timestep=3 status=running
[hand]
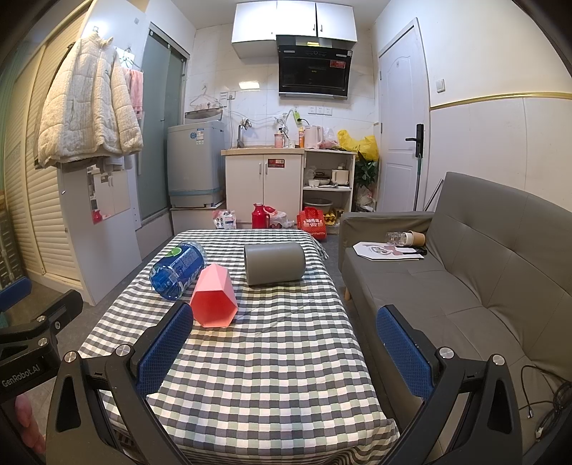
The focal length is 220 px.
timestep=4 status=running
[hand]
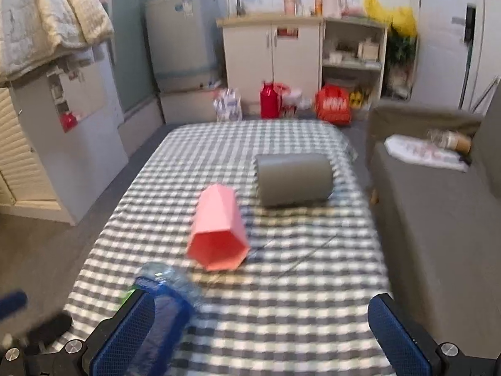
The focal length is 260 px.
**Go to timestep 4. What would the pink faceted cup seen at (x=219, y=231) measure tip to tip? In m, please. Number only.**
0.105

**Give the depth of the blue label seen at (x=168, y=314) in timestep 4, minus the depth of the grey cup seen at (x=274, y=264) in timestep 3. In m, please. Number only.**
-0.168

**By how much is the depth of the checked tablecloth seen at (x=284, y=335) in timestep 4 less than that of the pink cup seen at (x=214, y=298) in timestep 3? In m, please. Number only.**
0.038

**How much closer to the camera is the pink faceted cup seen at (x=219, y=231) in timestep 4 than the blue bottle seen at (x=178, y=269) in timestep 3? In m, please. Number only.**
0.070

